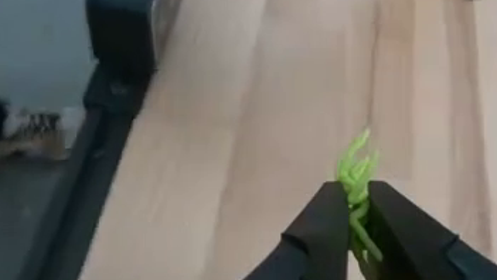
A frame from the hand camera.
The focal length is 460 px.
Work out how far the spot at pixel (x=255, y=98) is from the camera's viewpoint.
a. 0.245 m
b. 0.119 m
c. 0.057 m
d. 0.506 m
a
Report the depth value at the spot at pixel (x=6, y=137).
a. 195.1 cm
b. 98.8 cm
b
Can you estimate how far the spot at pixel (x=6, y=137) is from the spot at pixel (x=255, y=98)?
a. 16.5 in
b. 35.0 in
b
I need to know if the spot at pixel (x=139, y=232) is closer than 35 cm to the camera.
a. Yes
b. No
a
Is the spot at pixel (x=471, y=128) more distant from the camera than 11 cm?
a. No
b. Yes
b
